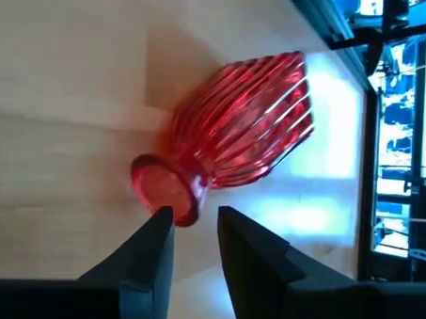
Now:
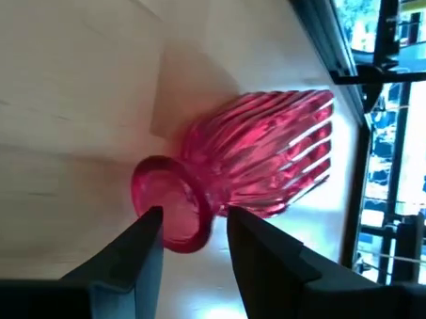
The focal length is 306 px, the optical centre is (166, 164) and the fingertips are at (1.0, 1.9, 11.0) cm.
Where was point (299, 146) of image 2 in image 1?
[277, 110]
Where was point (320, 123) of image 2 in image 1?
[295, 85]
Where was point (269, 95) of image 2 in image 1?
[246, 65]
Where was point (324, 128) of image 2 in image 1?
[299, 88]
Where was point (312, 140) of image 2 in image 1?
[289, 102]
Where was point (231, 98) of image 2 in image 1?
[215, 70]
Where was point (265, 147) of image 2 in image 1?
[244, 119]
